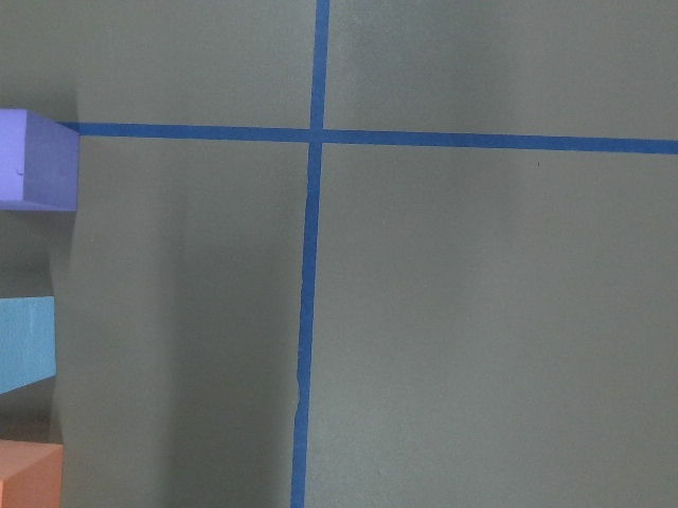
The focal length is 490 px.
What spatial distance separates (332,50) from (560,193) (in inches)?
7.86

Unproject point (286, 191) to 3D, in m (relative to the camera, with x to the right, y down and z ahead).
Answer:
(-0.039, -0.046, 0.365)

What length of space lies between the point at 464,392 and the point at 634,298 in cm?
14.0

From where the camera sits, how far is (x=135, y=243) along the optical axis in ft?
1.211

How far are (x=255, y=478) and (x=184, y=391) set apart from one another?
0.273 feet

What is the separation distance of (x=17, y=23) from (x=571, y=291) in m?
0.468

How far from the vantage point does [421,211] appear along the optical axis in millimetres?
360

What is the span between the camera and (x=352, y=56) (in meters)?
0.366

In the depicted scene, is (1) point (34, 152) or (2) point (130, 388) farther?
(2) point (130, 388)

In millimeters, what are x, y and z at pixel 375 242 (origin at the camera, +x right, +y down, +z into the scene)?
(27, -7, 361)

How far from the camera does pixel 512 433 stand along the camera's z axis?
353 mm

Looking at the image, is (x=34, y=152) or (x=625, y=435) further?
(x=625, y=435)

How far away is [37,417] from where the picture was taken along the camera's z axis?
1.211 feet

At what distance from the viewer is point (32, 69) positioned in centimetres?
37.7

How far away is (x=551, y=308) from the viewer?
35.4 centimetres

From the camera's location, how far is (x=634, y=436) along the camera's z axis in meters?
0.349

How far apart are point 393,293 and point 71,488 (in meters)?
0.282

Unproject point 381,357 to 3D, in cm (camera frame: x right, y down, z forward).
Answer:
(3.1, 7.7, 35.9)

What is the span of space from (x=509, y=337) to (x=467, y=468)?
0.100m

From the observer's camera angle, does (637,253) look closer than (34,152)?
No

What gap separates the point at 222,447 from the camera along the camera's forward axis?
36.1 cm
